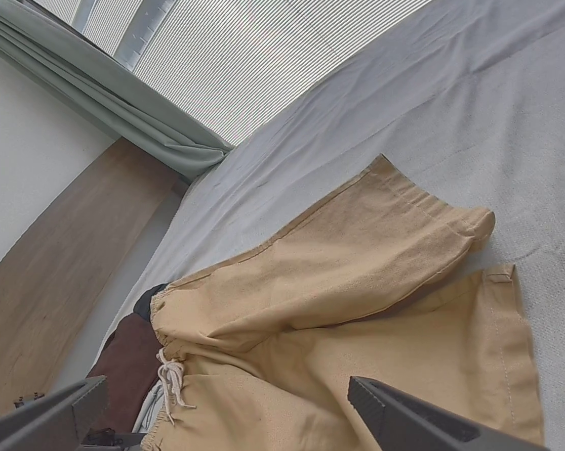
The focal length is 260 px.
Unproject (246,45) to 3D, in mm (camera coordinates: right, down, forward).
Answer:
(-119, -764, 992)

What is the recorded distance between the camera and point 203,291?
421 millimetres

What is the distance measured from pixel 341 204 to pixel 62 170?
1.205 meters

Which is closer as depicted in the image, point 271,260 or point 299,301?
point 299,301

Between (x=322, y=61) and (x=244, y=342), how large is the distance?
44.51 inches

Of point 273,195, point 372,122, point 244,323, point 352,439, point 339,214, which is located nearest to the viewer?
point 352,439

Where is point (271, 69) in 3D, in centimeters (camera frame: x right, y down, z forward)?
(-2.4, -67.7, 106.0)

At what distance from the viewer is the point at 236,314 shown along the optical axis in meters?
0.313

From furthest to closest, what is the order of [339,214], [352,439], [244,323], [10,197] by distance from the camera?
[10,197] > [339,214] > [244,323] > [352,439]

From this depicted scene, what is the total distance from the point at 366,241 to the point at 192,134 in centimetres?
113.8

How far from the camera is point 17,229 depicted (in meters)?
0.678

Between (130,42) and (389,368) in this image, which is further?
(130,42)

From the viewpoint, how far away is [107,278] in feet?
2.821

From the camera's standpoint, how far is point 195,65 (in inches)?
41.28

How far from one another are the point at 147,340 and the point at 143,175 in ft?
3.252

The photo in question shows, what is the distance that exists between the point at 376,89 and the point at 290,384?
1.897ft

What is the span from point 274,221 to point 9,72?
1645 millimetres

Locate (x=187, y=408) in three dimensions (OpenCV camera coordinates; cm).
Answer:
(-11.8, 24.4, 28.4)

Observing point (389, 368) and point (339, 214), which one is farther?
point (339, 214)

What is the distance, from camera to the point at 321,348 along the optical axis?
207 millimetres

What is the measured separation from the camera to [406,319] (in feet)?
0.636

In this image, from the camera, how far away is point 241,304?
330mm

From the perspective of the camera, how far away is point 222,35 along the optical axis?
0.963 metres
